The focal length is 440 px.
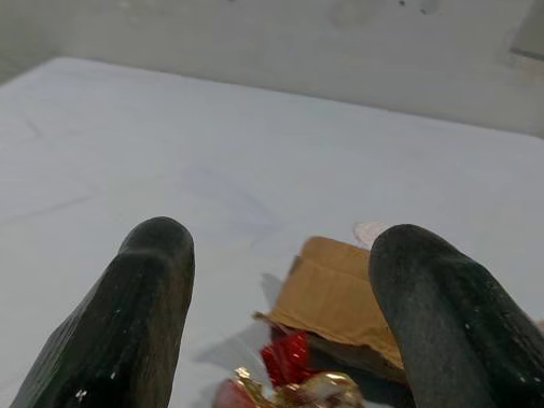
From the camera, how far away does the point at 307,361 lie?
0.543 ft

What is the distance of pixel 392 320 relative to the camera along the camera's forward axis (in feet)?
0.319

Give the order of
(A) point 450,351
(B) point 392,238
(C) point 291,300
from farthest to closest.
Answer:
(C) point 291,300
(B) point 392,238
(A) point 450,351

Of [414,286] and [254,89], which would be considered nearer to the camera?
[414,286]

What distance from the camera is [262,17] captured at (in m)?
0.798

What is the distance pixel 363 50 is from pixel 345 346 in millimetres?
738

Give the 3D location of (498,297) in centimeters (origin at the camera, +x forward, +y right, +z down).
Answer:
(7.0, 3.5, 1.5)

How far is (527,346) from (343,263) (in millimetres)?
179

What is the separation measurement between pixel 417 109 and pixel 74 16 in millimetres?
683

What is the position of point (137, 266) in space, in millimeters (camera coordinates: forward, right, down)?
(73, -23, 11)

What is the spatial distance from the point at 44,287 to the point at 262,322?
0.380 feet

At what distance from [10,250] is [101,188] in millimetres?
94

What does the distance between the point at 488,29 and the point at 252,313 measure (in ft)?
2.653

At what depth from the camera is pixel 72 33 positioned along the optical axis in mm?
832

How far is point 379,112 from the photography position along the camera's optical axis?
84.2 centimetres

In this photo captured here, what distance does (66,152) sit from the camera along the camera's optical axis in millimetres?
377

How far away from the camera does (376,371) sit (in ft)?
0.637

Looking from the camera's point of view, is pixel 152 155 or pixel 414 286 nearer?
pixel 414 286

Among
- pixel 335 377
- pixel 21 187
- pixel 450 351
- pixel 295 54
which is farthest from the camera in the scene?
pixel 295 54

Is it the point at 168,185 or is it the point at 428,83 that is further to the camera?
the point at 428,83

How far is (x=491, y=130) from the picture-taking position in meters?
0.861

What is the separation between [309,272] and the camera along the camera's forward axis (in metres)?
0.242

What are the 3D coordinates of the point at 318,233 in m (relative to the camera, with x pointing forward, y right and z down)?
(0.333, 0.035, 0.022)
